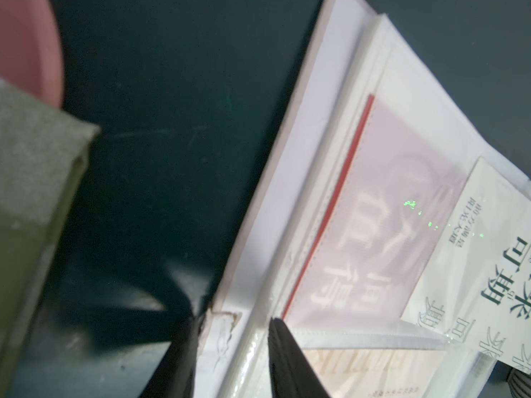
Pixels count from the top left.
The lateral offset of the red card at (388, 212) from the gripper fingertips is 0.073 m right.
The fingertips would draw level with the red card at (388, 212) after a forward move of 0.036 m.
For the jaws to point directly at the red card at (388, 212), the camera frame direction is up.
